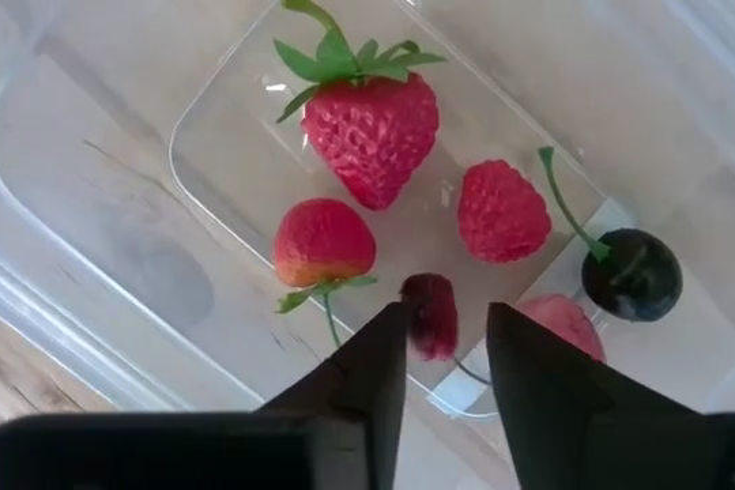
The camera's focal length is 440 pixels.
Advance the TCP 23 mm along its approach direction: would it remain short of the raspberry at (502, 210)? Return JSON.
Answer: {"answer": false}
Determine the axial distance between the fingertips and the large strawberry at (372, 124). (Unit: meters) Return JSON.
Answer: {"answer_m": 0.005}
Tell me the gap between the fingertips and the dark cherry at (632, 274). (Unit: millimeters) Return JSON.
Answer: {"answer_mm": 51}
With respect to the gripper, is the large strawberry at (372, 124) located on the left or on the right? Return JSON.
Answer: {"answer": "left"}
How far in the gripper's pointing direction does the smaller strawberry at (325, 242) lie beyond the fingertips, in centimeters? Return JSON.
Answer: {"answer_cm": 0.7}
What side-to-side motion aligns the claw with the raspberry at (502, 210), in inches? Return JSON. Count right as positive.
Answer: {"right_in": 0.5}
